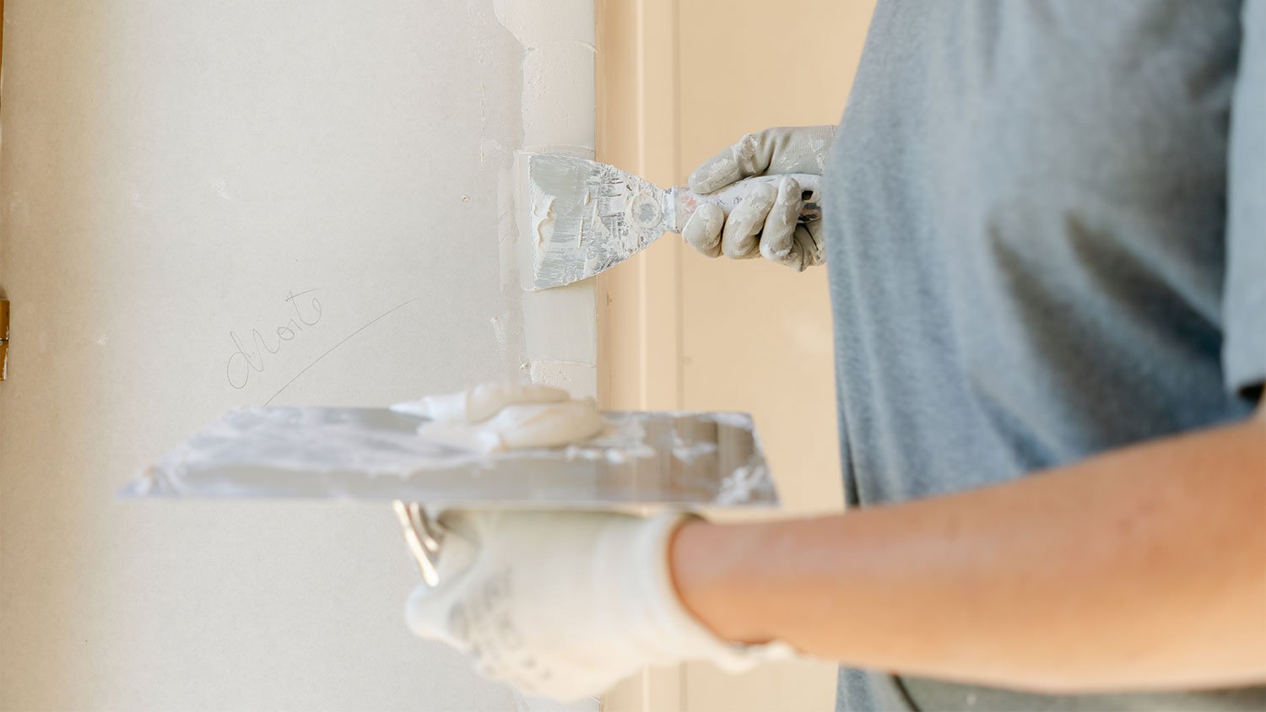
Which is the far one, the glove cuff at <673, 615> or the lump of wet plaster? Answer in a sentence.
Answer:
The lump of wet plaster, it's more distant.
Camera-to-plaster-stained work glove at <565, 602> range (cm)? A rough figure will do. Answer in a sentence.
Answer:
Its depth is about 43cm.
Please, the length of the lump of wet plaster (cm)? A rough figure will do. Tell me briefly.
Answer:
Probably 10cm.
